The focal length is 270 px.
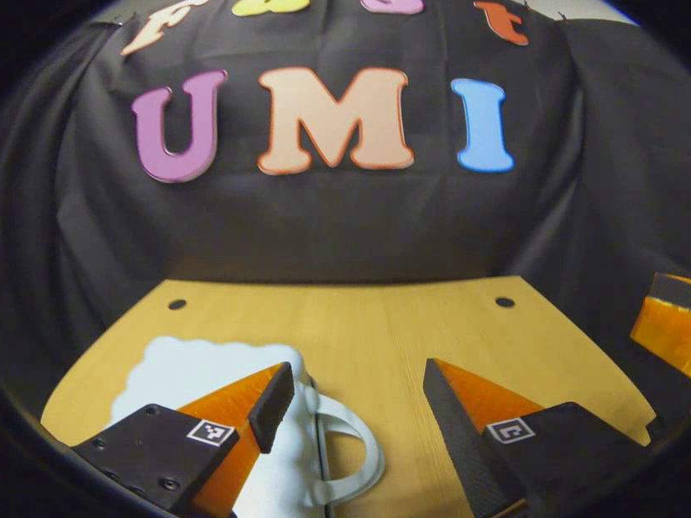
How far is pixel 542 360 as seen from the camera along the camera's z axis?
36.9 centimetres

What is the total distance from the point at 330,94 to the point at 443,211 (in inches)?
15.81

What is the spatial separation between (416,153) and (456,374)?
1.788 ft

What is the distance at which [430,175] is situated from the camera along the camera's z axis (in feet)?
1.831

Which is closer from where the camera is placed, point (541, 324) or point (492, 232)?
point (541, 324)

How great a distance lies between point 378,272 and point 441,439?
47.6 cm

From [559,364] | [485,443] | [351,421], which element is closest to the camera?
[485,443]

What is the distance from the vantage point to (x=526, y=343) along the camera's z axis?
16.54 inches

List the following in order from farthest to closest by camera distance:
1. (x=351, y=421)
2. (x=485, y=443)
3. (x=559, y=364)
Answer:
1. (x=559, y=364)
2. (x=351, y=421)
3. (x=485, y=443)

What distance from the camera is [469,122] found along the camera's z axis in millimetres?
501

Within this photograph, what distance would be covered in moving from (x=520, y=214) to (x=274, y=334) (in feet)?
2.202

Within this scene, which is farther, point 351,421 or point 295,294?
point 295,294

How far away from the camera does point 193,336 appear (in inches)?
17.97

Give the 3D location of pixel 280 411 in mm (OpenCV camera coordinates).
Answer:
(-34, 88, 113)

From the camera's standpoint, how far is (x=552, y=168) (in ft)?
1.735

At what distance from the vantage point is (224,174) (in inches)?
21.47

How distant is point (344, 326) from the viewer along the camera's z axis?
1.667ft

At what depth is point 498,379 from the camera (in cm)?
35.0

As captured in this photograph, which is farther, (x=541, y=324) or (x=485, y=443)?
(x=541, y=324)

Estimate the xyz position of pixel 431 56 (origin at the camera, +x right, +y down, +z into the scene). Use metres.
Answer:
(0.192, -0.535, 0.429)

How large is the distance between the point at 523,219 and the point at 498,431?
2.317ft

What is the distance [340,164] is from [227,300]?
43.8cm

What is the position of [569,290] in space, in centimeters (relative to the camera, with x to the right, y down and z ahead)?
(63.6, 10.8, 56.4)
